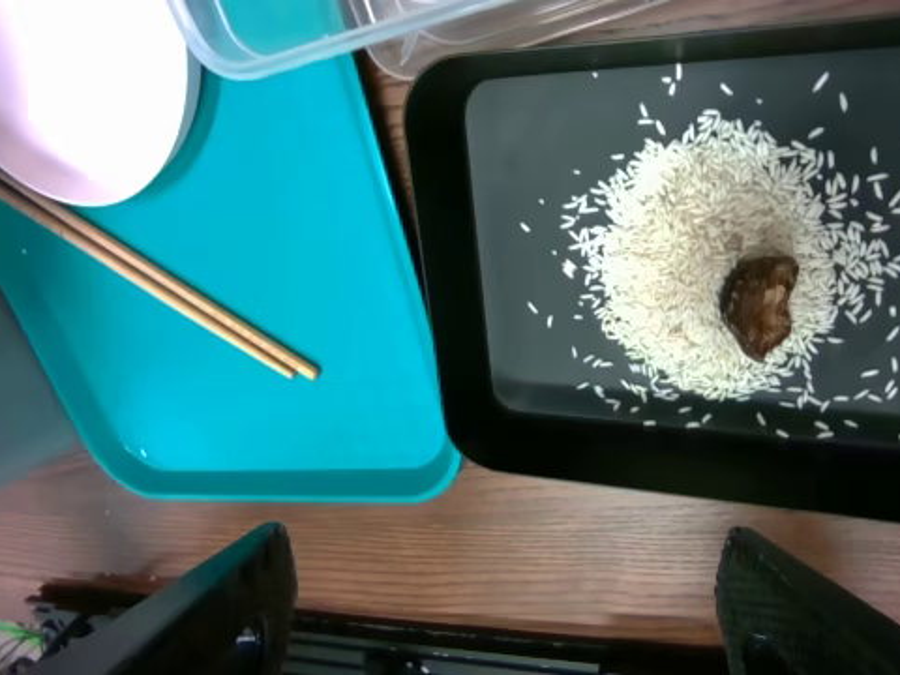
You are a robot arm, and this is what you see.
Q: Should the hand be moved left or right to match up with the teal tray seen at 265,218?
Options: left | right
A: left
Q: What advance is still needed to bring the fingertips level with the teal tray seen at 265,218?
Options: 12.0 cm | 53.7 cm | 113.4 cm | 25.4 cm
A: 25.4 cm
